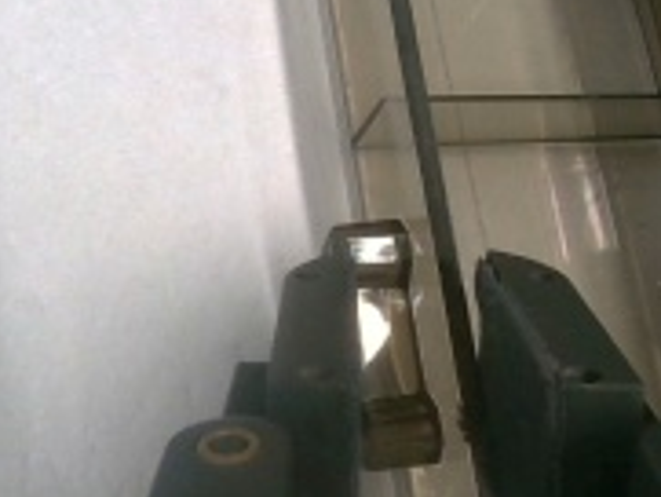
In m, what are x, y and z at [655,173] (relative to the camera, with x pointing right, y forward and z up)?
(0.059, 0.143, 0.014)

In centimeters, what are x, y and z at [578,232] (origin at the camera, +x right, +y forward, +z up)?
(4.2, 13.4, 0.3)

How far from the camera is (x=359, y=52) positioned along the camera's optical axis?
0.12 m

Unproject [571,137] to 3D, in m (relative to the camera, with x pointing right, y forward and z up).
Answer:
(0.042, 0.140, 0.020)

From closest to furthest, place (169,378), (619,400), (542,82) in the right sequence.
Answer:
(619,400) < (169,378) < (542,82)

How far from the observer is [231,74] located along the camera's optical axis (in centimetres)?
13.5

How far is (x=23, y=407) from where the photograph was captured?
0.368ft

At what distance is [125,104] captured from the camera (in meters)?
0.13

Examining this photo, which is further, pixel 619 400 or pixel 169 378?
pixel 169 378

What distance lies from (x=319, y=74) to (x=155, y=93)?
0.03 metres

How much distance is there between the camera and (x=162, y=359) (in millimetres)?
119

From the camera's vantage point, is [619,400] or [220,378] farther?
[220,378]

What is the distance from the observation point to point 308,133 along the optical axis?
12.2 cm

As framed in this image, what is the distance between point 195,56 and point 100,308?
0.04m

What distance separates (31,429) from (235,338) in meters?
0.03

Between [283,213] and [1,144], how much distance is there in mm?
44

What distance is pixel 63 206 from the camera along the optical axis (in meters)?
0.12

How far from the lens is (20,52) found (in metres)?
0.13

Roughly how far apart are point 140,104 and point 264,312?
39 mm

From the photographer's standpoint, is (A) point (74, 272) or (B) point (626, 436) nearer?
(B) point (626, 436)

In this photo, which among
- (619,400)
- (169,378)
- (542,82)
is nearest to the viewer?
(619,400)

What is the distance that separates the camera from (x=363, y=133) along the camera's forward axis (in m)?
0.12
